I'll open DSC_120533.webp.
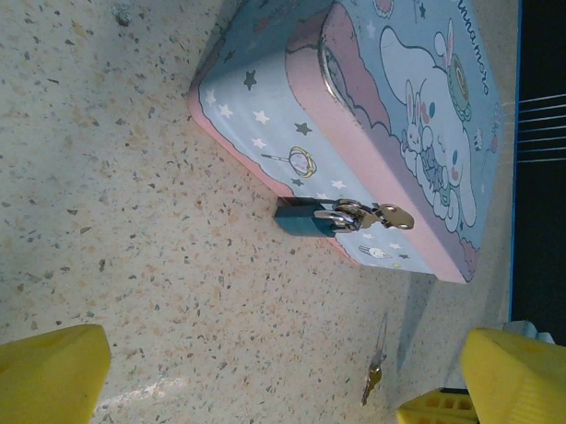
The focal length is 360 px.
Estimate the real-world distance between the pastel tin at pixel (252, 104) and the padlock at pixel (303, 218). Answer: Around 2.7 inches
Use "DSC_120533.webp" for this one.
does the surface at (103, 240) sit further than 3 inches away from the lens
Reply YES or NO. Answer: YES
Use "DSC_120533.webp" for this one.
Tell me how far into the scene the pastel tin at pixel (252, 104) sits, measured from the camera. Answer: Around 5.1 inches
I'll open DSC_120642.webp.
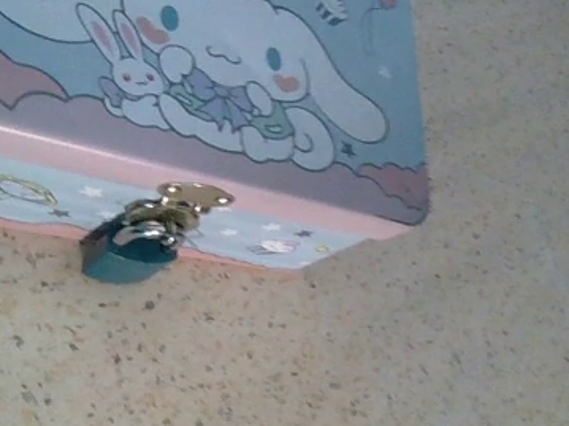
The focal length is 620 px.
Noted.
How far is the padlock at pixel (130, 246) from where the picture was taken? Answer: Around 7.9 inches
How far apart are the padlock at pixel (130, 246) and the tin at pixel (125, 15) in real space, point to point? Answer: Around 2.8 inches
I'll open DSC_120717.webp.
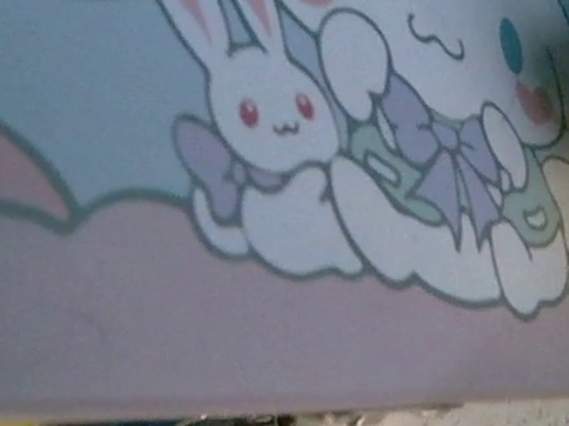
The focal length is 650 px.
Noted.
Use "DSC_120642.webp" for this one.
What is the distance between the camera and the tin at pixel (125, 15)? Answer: Around 6.7 inches
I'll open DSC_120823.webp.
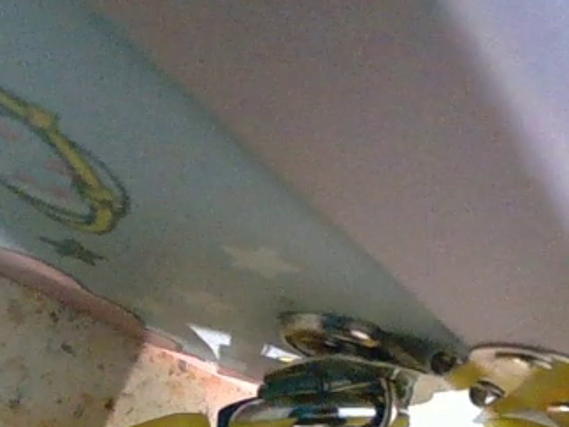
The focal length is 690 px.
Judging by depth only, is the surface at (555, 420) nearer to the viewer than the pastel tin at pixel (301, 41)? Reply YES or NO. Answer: NO
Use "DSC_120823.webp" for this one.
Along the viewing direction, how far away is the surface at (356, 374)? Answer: Around 2.9 inches
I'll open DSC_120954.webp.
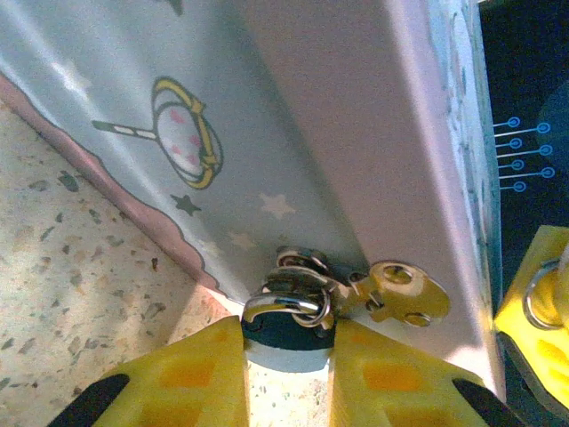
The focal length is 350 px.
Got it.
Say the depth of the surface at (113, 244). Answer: Around 3.3 inches
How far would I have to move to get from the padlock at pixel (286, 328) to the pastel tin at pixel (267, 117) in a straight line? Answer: Around 2.1 inches
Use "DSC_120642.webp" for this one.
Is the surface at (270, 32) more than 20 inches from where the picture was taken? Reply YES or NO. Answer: NO
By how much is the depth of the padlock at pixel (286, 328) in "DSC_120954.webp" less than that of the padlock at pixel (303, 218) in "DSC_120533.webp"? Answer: 3.9 inches
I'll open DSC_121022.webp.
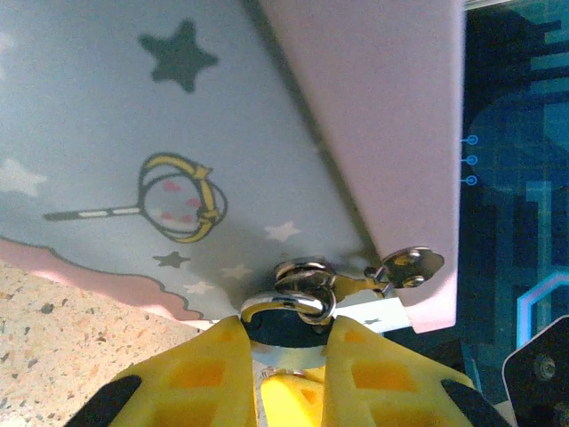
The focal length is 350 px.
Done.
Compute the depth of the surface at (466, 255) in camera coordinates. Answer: Around 23.3 inches
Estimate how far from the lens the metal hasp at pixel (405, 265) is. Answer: Around 2.9 inches
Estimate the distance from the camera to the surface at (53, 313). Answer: Around 4.4 inches
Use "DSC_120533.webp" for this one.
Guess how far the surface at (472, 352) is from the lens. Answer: Around 3.5 inches
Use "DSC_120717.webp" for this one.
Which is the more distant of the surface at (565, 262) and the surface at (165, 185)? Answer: The surface at (565, 262)
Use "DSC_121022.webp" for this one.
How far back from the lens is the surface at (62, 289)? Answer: Around 4.5 inches
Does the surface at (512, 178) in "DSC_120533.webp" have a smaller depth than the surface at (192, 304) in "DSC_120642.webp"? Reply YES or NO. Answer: NO
